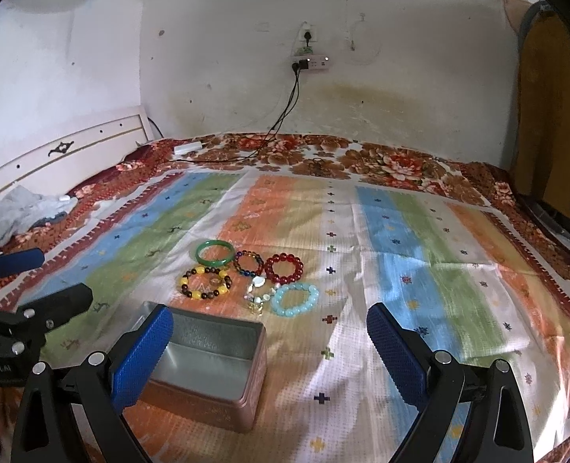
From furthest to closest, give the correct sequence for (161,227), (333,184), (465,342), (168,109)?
(168,109)
(333,184)
(161,227)
(465,342)

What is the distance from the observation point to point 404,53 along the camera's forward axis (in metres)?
0.787

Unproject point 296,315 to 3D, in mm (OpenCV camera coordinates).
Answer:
(16, 114, 316)

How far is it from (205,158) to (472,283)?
3.389 feet

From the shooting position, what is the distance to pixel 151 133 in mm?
1200

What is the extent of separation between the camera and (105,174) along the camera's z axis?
31.87 inches

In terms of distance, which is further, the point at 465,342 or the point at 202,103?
the point at 202,103

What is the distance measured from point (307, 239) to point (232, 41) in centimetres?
109.0

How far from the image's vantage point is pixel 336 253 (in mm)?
440

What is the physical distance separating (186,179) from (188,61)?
0.768 metres

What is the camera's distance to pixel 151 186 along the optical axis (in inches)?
28.57

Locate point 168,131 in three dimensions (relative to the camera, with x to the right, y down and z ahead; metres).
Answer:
(-0.670, -0.592, 1.210)

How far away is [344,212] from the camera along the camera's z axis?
1.951 feet

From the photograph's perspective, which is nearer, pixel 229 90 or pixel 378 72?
pixel 378 72

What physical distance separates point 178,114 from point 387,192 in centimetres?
113.6

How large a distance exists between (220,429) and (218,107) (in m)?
1.279

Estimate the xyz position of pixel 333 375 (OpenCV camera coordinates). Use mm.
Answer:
(56, 158, 231)

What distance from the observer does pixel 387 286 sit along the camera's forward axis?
1.206 feet

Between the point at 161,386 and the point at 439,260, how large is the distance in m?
0.509

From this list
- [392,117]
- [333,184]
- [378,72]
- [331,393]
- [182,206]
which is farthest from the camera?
[392,117]

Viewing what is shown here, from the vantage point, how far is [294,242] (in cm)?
47.1

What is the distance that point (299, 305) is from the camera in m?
0.333

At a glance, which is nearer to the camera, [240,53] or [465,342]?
[465,342]
